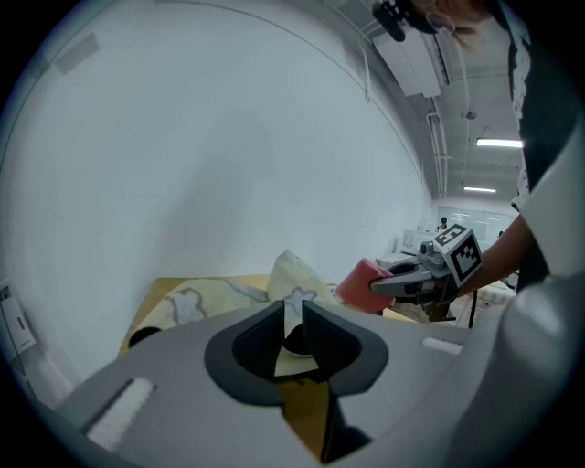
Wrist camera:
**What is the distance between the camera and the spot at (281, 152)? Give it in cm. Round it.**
49

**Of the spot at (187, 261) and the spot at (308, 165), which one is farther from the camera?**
spot at (308, 165)

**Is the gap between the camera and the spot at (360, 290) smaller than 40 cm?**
Yes.

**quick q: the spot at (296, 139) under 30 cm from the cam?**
No.

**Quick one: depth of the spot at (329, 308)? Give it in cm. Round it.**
9

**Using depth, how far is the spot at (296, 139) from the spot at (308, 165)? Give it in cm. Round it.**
13

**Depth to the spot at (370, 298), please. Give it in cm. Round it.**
22

